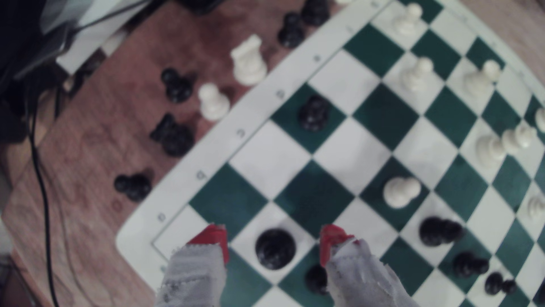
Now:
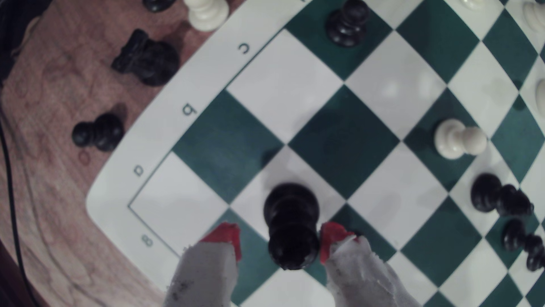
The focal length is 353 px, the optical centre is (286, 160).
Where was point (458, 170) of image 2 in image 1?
[406, 215]
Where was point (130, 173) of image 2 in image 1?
[155, 219]
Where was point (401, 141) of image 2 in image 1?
[357, 196]
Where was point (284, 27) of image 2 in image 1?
[269, 118]
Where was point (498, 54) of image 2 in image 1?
[438, 122]
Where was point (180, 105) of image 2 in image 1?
[195, 172]
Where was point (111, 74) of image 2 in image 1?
[141, 145]
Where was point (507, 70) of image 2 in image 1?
[447, 134]
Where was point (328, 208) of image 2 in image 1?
[302, 247]
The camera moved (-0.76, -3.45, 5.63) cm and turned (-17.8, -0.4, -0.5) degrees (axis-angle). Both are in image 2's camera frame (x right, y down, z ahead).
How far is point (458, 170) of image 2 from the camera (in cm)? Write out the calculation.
Same point in image 1: (406, 215)
Lens distortion: too large to triangulate
Depth by eye ≈ 15.4 cm
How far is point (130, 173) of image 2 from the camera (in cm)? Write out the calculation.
Same point in image 1: (155, 219)
Lens distortion: too large to triangulate
Depth by eye ≈ 15.4 cm
